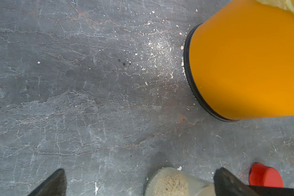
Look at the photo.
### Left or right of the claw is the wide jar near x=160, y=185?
Right.

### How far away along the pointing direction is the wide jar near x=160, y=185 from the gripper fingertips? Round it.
Something like 8 centimeters.

